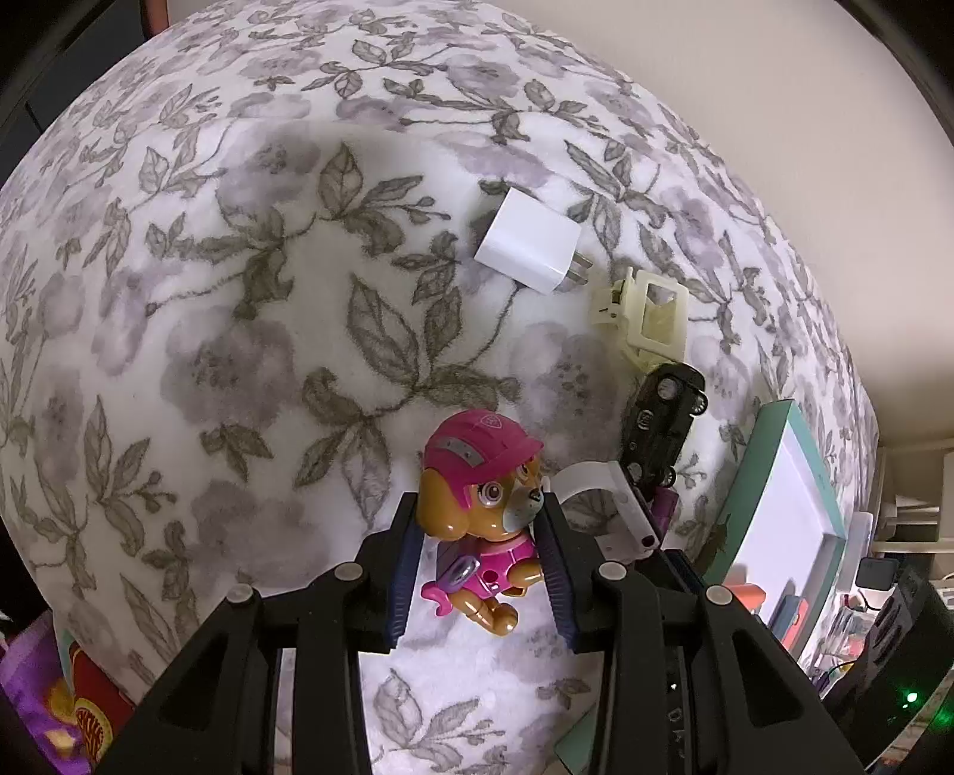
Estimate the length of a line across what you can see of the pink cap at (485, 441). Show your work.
Actual size ≈ 2.5 cm
Opposite edges: (445, 480), (509, 419)
Size in pixels = √((509 − 445)² + (480 − 419)²) = 88 px
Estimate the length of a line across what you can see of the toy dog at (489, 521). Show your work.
Actual size ≈ 3.2 cm
Opposite edges: (418, 521), (529, 522)
Size in pixels = √((529 − 418)² + (522 − 521)²) = 111 px
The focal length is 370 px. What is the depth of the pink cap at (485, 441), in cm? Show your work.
Distance from the camera = focal length × actual size / size in pixels = 370 × 2.5 / 88 = 10.5 cm
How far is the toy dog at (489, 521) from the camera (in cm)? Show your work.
Distance from the camera = focal length × actual size / size in pixels = 370 × 3.2 / 111 = 10.7 cm
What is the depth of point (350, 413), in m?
0.15
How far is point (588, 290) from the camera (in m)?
0.19
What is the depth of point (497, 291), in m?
0.17
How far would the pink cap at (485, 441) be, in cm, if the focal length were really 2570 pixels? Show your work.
Distance from the camera = focal length × actual size / size in pixels = 2570 × 2.5 / 88 = 73.0 cm
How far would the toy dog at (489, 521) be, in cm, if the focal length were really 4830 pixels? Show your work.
Distance from the camera = focal length × actual size / size in pixels = 4830 × 3.2 / 111 = 139.2 cm
